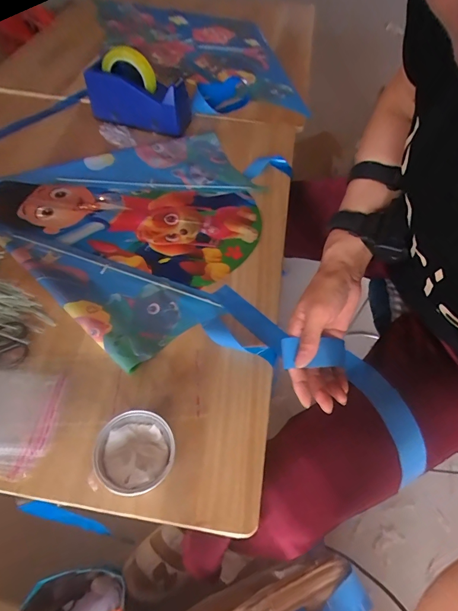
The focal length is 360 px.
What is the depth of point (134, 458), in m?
0.369
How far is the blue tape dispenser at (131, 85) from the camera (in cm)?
73.1
